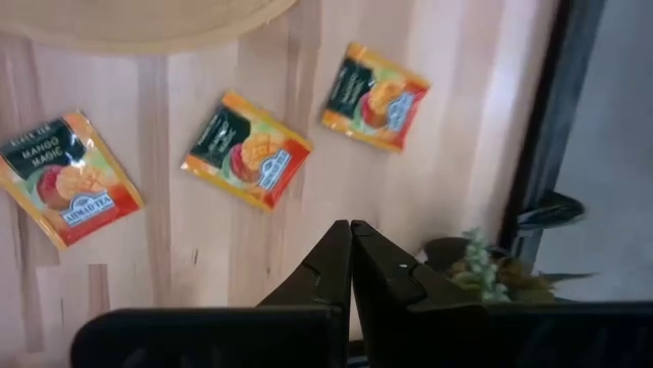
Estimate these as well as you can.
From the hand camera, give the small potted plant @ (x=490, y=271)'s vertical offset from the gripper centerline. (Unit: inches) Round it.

Down: 4 inches.

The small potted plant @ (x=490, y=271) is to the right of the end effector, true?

Yes.

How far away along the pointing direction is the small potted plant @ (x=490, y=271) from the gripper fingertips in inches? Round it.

5 inches.

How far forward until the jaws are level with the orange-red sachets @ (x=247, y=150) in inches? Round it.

6 inches.

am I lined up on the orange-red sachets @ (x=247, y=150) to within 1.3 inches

No.

